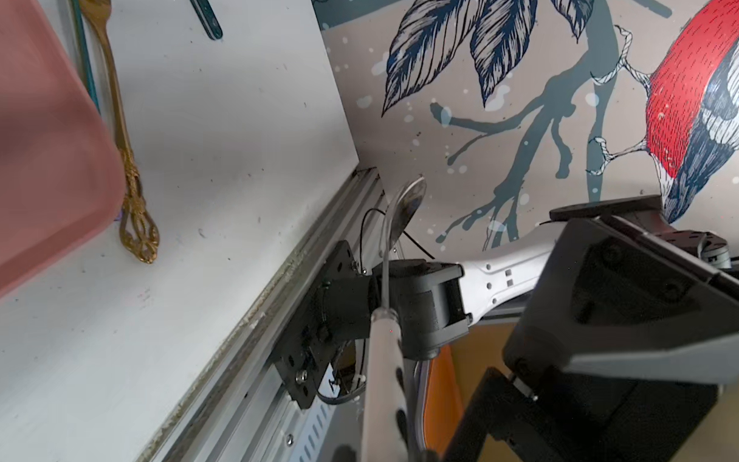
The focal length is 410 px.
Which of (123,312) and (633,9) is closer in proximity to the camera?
(123,312)

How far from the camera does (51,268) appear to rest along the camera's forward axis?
0.697ft

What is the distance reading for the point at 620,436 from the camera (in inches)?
5.80

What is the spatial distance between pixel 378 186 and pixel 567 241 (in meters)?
0.570

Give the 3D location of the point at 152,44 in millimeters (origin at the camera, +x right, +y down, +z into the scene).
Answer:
(-150, -122, 295)

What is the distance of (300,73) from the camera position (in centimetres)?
49.9

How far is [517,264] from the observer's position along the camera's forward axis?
442 mm

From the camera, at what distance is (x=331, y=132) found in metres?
0.559

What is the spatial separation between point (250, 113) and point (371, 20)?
12.53 inches

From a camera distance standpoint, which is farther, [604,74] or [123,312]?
[604,74]

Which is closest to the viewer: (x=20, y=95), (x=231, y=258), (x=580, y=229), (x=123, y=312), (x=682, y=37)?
(x=580, y=229)

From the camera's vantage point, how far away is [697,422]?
130 mm

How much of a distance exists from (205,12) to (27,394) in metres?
0.281

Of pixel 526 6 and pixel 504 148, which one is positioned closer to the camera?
pixel 526 6

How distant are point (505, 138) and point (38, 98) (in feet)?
1.892

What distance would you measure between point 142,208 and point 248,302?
11.6 cm

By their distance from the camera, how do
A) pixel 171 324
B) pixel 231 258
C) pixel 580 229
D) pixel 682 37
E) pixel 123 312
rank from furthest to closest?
pixel 682 37 > pixel 231 258 > pixel 171 324 > pixel 123 312 > pixel 580 229

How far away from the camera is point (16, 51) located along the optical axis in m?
0.210

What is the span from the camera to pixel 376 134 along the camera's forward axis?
69.1cm

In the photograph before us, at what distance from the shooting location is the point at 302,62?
0.508 metres

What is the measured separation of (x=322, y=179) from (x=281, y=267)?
148 mm

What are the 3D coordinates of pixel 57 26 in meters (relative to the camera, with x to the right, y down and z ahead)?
(-0.170, -0.105, 0.234)

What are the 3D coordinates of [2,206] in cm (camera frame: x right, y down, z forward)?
(-16.6, -1.0, 19.5)
